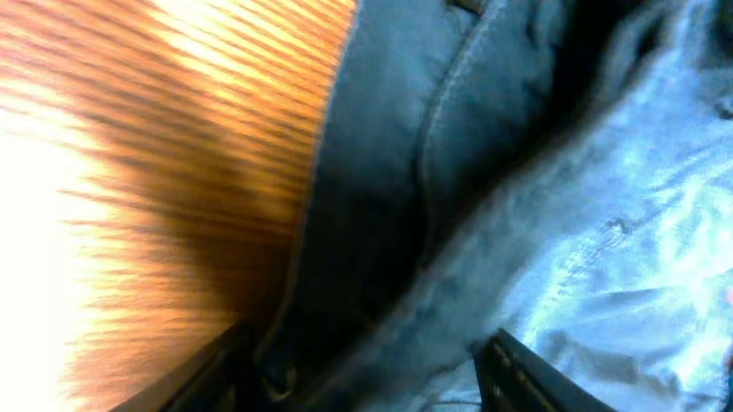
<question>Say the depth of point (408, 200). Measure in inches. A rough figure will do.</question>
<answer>Depth: 4 inches.</answer>
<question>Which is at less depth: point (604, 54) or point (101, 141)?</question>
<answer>Going with point (101, 141).</answer>
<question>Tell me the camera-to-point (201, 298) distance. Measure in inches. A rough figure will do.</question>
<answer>Approximately 4 inches.</answer>
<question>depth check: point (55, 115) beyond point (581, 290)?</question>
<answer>no</answer>
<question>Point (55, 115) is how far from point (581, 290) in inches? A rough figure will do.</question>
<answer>Roughly 6 inches.</answer>
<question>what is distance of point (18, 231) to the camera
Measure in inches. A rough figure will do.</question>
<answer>3 inches or so.</answer>
